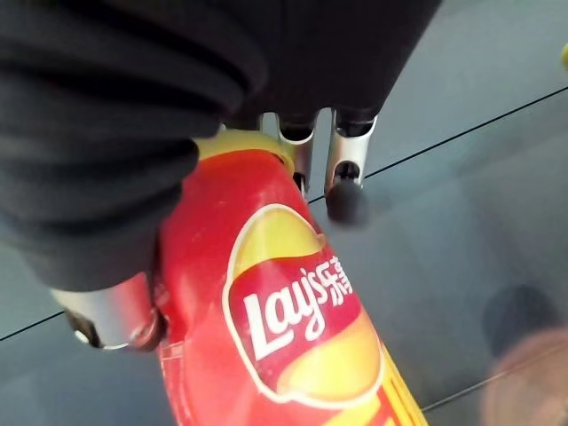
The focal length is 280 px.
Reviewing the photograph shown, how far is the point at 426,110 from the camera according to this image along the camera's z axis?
23.9cm

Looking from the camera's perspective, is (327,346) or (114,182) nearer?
(114,182)

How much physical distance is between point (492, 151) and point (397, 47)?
0.762 feet

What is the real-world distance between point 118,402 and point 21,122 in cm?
26.5

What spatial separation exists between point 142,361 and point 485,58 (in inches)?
15.32

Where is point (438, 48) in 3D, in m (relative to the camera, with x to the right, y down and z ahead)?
(0.148, -0.157, 0.246)

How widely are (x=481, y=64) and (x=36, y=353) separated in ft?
1.49

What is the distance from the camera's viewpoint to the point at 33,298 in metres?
0.24

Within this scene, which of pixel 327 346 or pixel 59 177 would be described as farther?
pixel 327 346

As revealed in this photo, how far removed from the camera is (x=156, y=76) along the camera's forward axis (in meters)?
0.04

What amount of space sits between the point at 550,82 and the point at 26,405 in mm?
526

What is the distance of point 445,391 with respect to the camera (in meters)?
0.21

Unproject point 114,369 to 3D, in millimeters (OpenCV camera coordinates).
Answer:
(-130, 118, 233)

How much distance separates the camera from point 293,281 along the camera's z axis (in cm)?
8.3

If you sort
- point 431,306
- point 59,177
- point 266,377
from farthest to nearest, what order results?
point 431,306, point 266,377, point 59,177

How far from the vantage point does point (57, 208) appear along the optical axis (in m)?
0.05

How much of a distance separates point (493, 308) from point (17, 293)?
15.68 inches

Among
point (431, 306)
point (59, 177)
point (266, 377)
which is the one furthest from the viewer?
point (431, 306)

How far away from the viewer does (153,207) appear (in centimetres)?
6.0

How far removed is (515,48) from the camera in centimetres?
24.1

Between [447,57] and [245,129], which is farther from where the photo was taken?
[447,57]

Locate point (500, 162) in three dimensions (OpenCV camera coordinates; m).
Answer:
(0.189, -0.053, 0.230)

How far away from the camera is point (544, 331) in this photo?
0.21 metres
